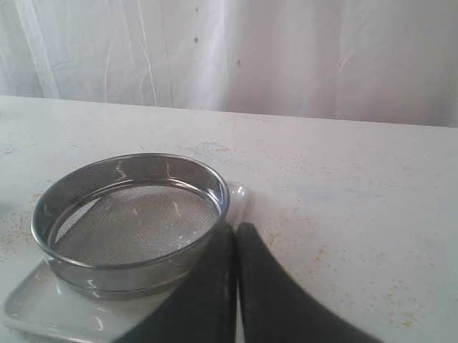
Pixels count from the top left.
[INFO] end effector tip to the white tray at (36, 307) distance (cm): 29.3
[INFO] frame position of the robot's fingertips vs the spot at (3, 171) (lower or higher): lower
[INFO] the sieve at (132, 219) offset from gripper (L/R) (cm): 11.6 left
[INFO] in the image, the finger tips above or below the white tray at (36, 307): above
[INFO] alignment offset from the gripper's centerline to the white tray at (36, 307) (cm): 17.6 left; 17.1 down
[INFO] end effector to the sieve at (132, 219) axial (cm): 28.3
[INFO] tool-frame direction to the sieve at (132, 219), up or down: down
